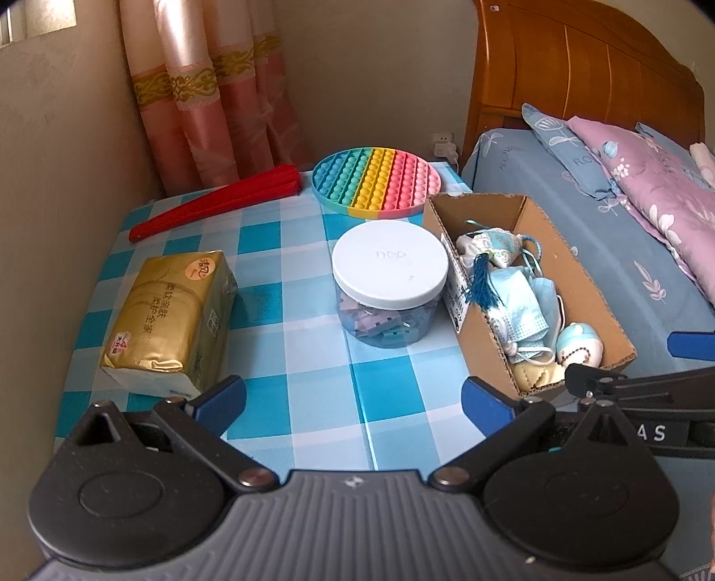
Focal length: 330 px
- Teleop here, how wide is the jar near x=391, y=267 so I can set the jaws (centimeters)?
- I'd estimate 9 centimeters.
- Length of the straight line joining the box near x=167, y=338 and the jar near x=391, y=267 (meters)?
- ~0.19 meters
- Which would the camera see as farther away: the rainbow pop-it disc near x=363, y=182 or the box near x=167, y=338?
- The more distant is the rainbow pop-it disc.
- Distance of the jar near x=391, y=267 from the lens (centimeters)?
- The camera is 27 centimeters from the jar near x=391, y=267.
